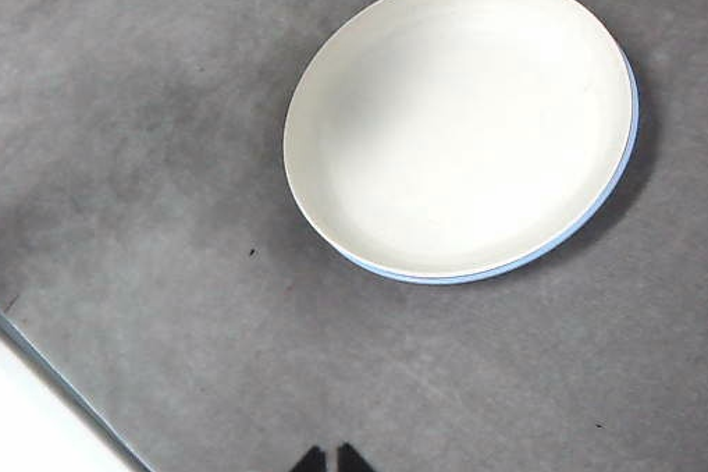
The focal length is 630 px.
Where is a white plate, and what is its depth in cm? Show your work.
Position in the image: (461, 130)
Endpoints: (284, 132), (634, 132)
Apparent span = 634 - 284 = 350 px
True span: about 21.0 cm
Distance from the camera = focal length * true span / apparent span = 630 * 21.0 / 350 = 37.8 cm
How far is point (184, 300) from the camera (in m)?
0.437
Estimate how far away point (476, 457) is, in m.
0.332
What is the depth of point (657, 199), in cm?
34.2
